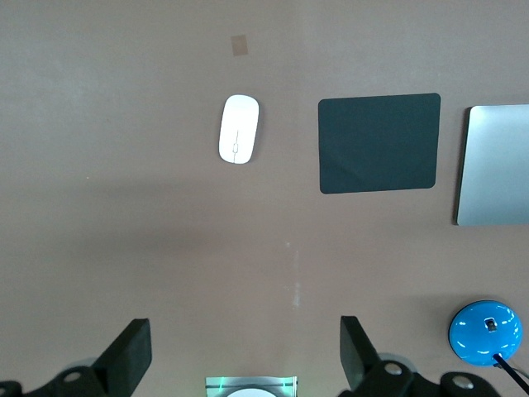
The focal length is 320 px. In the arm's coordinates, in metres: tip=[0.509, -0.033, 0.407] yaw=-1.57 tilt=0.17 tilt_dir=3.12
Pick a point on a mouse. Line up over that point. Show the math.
Mouse: at (241, 107)
Spot straight below the gripper: (261, 176)
Offset right in the image ~ -0.029 m
Offset up in the image ~ 0.117 m
Image right, in the arm's axes = (cos(yaw), sin(yaw)) = (cos(-1.57), sin(-1.57)) = (0.001, -1.000)
Image up, in the arm's axes = (-sin(yaw), cos(yaw)) = (1.000, 0.001)
Move = offset right * image right + offset up * image up = -0.029 * (0.001, -1.000) + 0.117 * (1.000, 0.001) = (0.117, 0.029) m
Target = tip + move = (0.509, -0.033) + (0.117, 0.029) = (0.626, -0.004) m
Length of the move = sqrt(0.117**2 + 0.029**2) = 0.121 m
Already lined up (within 0.02 m)? 0.121 >= 0.02, so no
